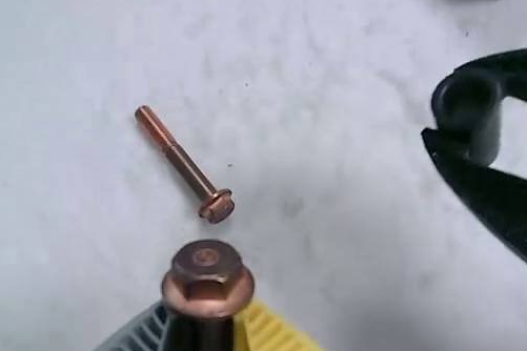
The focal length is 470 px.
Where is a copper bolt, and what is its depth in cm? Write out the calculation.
Location: (217, 206)
Opposite edges: (161, 121), (224, 217)
Size in pixels = √((224 - 161)² + (217 - 121)²) = 115 px
Real size ≈ 6.2 cm
Distance = focal length · real size / size in pixels = 470 · 6.2 / 115 = 25.3 cm
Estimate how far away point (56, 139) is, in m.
0.261
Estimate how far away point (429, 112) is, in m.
0.236
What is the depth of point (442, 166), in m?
0.141
